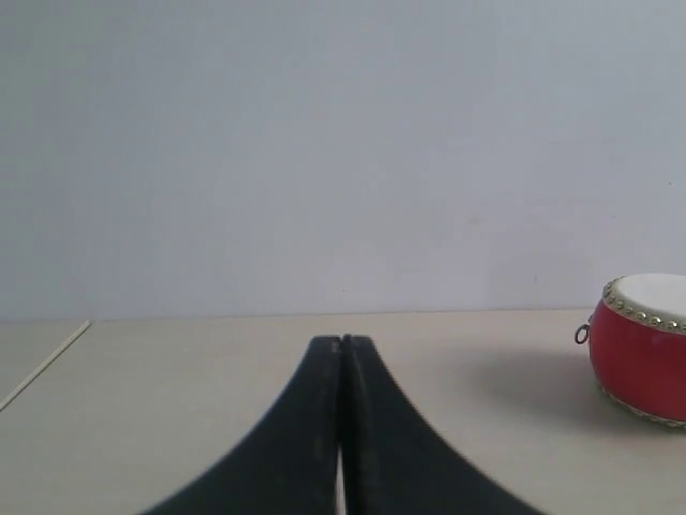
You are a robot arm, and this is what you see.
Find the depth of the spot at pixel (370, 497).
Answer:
6.2 cm
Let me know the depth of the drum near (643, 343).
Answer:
44.5 cm
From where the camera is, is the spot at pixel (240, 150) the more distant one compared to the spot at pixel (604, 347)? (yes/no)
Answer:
yes
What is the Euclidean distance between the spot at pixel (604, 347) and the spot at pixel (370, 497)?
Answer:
48.5 cm
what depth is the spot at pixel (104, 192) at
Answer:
63.9 cm
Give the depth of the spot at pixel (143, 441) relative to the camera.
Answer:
48.0 cm
